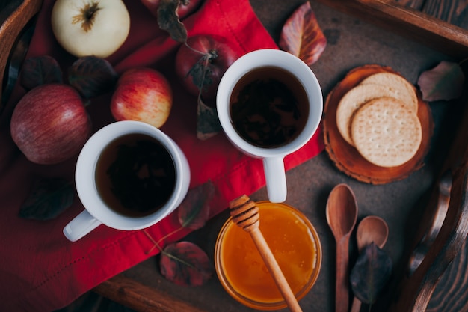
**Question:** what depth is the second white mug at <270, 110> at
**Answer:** The second white mug at <270, 110> appears at a camera distance of 468 millimetres.

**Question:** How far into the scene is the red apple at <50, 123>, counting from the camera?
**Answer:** From the viewpoint of this photo, the red apple at <50, 123> is 456 millimetres away.

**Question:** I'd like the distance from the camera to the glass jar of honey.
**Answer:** The glass jar of honey appears at a camera distance of 490 millimetres.

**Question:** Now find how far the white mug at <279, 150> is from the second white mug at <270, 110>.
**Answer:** The distance separating the second white mug at <270, 110> and the white mug at <279, 150> is roughly 55 millimetres.

